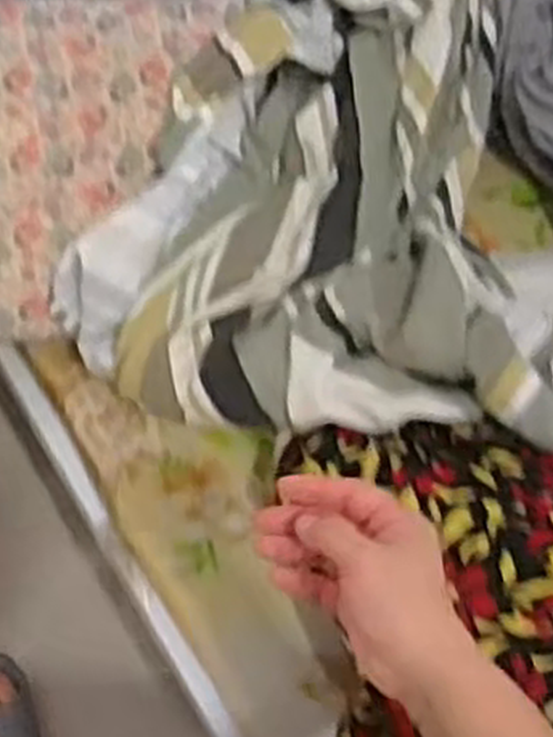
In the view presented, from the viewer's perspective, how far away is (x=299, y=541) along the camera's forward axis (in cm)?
59.0

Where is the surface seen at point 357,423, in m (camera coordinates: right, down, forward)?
(0.074, 0.053, 0.999)

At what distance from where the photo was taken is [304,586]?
600 millimetres

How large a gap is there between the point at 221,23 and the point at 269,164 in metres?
0.147

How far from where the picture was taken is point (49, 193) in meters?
1.072

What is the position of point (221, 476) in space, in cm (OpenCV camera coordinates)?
(-5.8, 11.2, 110.6)

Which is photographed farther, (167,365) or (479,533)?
(167,365)

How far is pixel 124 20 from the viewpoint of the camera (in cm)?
113.4

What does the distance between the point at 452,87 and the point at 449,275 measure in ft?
0.882

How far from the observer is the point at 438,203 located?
1.136 meters

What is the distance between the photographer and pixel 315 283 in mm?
1087

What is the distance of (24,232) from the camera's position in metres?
1.066

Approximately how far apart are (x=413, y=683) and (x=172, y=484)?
625 mm

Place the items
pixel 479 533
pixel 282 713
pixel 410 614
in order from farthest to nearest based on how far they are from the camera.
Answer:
pixel 282 713
pixel 479 533
pixel 410 614

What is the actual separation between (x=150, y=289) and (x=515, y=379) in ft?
1.192

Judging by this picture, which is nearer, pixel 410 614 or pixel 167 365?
pixel 410 614

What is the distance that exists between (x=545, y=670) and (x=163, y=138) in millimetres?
627

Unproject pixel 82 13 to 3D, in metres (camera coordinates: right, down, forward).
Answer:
(-0.195, -0.343, 1.118)

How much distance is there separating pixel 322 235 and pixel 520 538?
40.4 centimetres

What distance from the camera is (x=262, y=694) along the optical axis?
105.1 centimetres

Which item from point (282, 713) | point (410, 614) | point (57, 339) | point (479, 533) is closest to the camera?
point (410, 614)

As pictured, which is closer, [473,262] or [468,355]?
[468,355]

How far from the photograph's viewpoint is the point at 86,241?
1.041 metres
